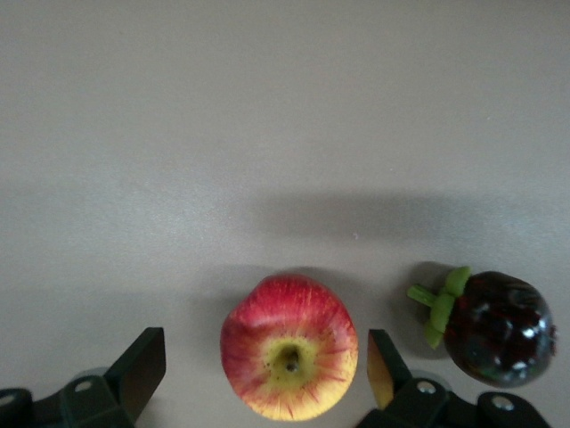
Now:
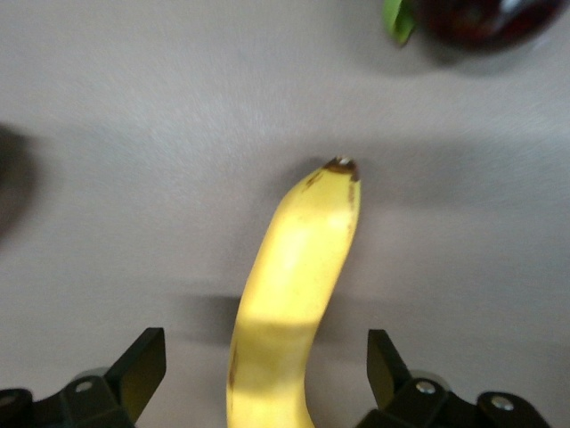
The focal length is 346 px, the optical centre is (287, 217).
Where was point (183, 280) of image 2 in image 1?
out of view
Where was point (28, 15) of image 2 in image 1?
[169, 317]
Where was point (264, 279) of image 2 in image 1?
out of view
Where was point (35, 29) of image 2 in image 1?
[172, 326]
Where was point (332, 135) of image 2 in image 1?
hidden
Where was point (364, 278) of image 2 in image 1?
out of view
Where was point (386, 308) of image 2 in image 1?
out of view
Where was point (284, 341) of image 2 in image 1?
out of view
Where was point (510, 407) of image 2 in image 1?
on the gripper
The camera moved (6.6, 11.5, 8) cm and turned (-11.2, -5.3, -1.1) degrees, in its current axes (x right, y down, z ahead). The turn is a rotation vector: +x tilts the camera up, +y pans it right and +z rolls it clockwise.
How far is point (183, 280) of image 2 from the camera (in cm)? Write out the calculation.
Match in image 1: out of view, so can't triangulate
Depth: about 18.2 cm
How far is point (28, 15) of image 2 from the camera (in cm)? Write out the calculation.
Match in image 1: (169, 317)
Lens distortion: small
Corrected for the turn = (169, 317) rotated by (11.2, 5.3, 1.1) degrees = (206, 243)
Disparity in y = 243 - 15 = 228 px
Pixels from centre = 243 - 217 = 26 px
Depth = (focal length * move down - pixels from centre * move ahead) / disparity = (346 * 11.5 - 26 * 8) / 228 = (3979 - 208) / 228 = 3771 / 228 = 16.5 cm
